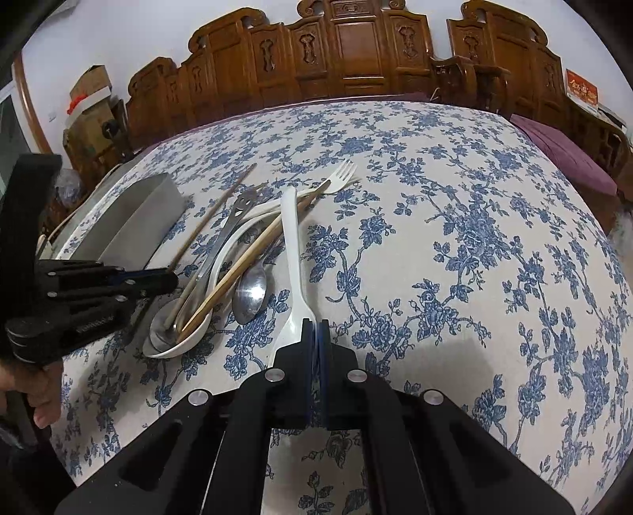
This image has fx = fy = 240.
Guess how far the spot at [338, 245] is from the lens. 19.4 cm
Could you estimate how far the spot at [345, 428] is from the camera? 6.7 cm
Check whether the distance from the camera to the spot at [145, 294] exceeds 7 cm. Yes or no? yes
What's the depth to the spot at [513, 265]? 14.9 cm
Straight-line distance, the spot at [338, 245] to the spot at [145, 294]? 15.5 cm
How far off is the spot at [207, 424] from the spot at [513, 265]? 21.9 cm
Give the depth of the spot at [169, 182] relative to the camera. 25.0 cm
